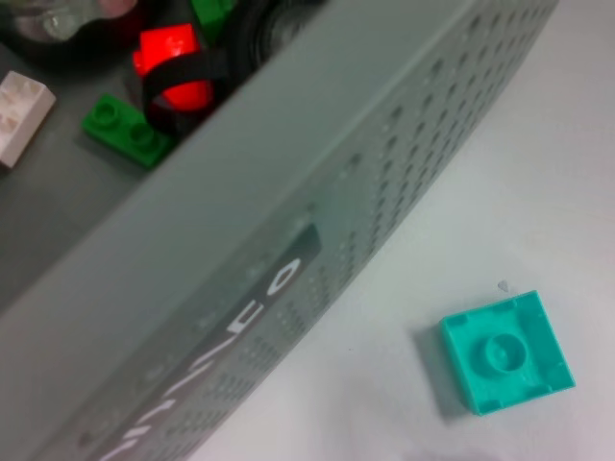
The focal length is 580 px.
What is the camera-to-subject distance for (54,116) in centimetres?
23.0

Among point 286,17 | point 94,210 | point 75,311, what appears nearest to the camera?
point 75,311

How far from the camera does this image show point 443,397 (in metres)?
0.195

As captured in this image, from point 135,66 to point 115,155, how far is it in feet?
0.121

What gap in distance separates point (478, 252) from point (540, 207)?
0.028m

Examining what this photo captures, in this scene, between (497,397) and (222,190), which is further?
(497,397)

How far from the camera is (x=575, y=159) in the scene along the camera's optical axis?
0.700ft

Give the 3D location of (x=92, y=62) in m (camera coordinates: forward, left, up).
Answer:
(0.232, 0.082, 0.067)

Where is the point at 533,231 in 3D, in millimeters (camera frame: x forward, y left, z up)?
(207, -82, 1)

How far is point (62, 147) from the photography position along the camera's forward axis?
22.6 centimetres

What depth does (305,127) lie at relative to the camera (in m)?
0.053

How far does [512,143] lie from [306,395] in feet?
0.385

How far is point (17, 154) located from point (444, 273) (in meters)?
0.163

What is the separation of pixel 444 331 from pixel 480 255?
33mm

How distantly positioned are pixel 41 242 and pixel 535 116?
188mm

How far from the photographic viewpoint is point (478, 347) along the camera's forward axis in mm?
192

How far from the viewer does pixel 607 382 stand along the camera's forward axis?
0.633ft

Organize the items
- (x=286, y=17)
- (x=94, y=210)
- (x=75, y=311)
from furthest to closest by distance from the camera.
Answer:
(x=94, y=210), (x=286, y=17), (x=75, y=311)

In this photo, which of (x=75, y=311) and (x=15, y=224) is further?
(x=15, y=224)

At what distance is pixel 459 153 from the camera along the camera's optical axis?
21.6 cm

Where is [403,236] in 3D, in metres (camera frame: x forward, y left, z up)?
(0.209, -0.037, -0.001)

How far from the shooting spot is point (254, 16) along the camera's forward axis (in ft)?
0.584

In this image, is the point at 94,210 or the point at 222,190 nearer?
the point at 222,190
